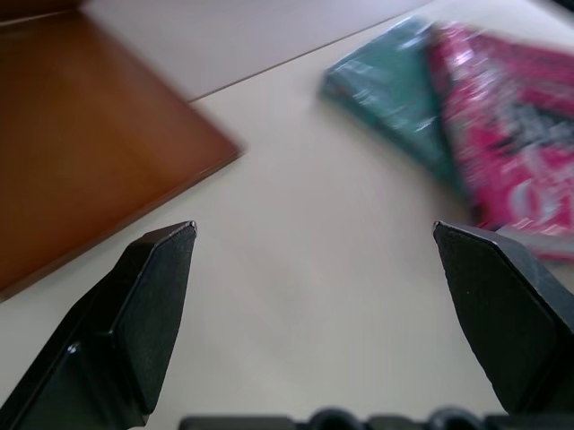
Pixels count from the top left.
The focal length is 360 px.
As for the spot at (x=411, y=49) and the pink book seen at (x=512, y=135), the farther away is the spot at (x=411, y=49).
As for the spot at (x=529, y=99) and the spot at (x=560, y=222), the farther away is the spot at (x=529, y=99).
As for the spot at (x=157, y=206) and the spot at (x=143, y=247), the farther away is the spot at (x=157, y=206).
Seen from the camera, the spot at (x=489, y=213) lies at a depth of 8.8 inches.
Between the spot at (x=560, y=222) and the pink book seen at (x=512, y=135), the distance is 3.1 inches.
The spot at (x=572, y=206) is at a depth of 9.4 inches.
The Euclidean distance from the spot at (x=143, y=247) to the spot at (x=157, y=206) measures 5.0 inches.
Taking depth into account, the spot at (x=411, y=49) and the spot at (x=572, y=206) are 7.6 inches apart.
